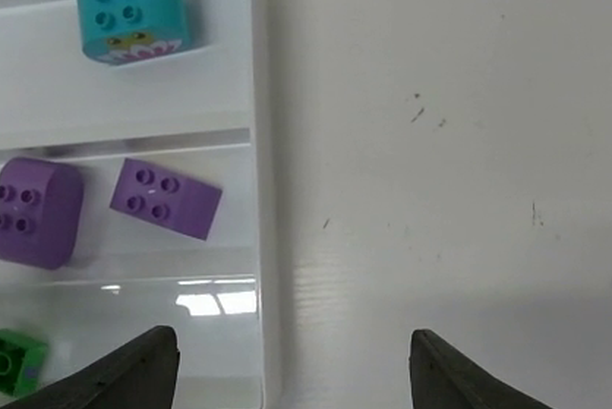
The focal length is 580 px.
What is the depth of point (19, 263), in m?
0.331
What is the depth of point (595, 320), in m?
0.308
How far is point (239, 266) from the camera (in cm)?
33.8
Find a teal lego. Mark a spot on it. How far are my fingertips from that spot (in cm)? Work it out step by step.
Where the fingertips would meet: at (290, 342), depth ≈ 14.9 cm
Teal lego: at (132, 15), depth ≈ 31.1 cm
Forward = object depth − fingertip depth = 31.1 − 14.9 = 16.2 cm
Right of the fingertips ≈ -9.3 cm
Down from the fingertips ≈ -15.7 cm
Straight-line distance = √(forward² + right² + down²) = √(16.2² + (-9.3)² + (-15.7)²) = 24.4 cm
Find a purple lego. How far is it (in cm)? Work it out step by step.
Pixel: (38, 192)
Edges: (26, 265), (44, 162)
Size in pixels = √((44 − 26)² + (265 − 162)²) = 105 px
Actual size ≈ 5.9 cm
Depth = focal length × actual size / size in pixels = 580 × 5.9 / 105 = 32.6 cm
